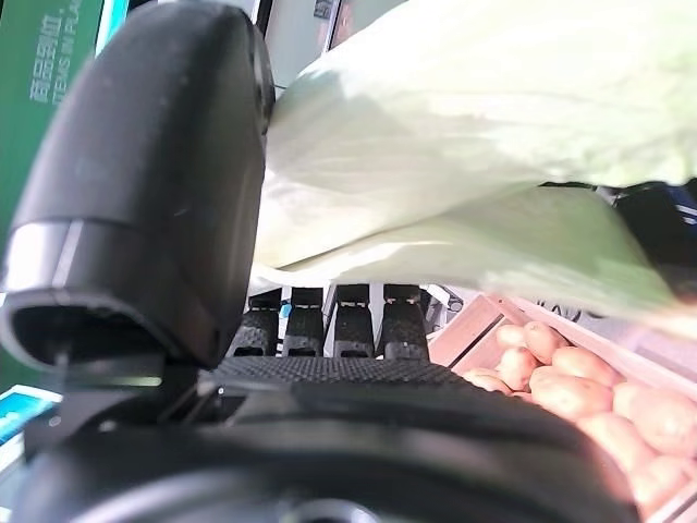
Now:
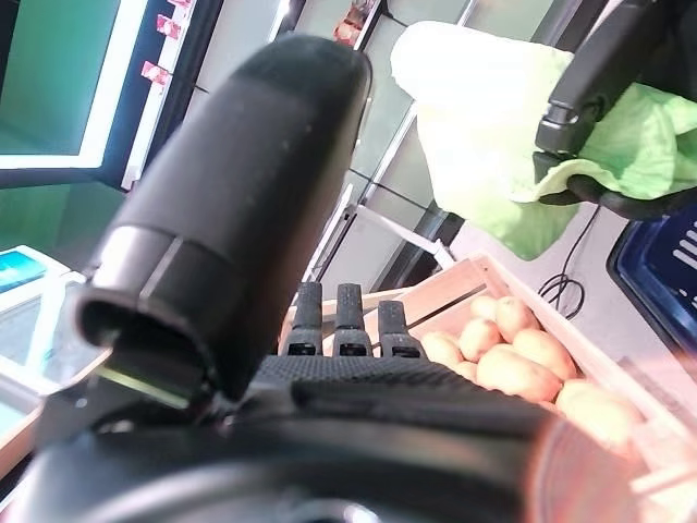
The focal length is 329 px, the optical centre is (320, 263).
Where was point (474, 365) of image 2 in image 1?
[524, 393]
